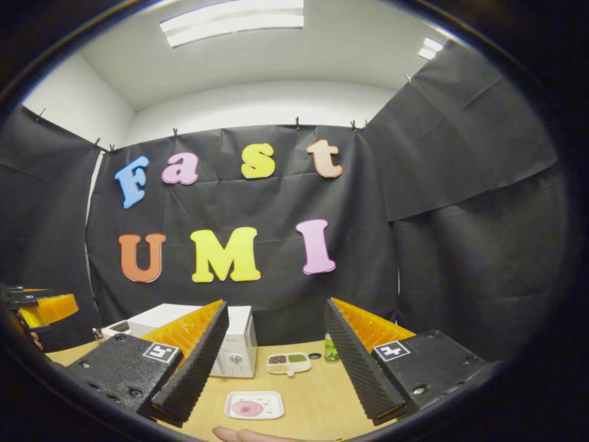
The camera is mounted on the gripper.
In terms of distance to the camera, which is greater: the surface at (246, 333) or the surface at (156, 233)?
The surface at (156, 233).

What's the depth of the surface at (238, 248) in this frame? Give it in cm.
92.2 cm.

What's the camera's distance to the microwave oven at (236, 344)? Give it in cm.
45.2 cm.

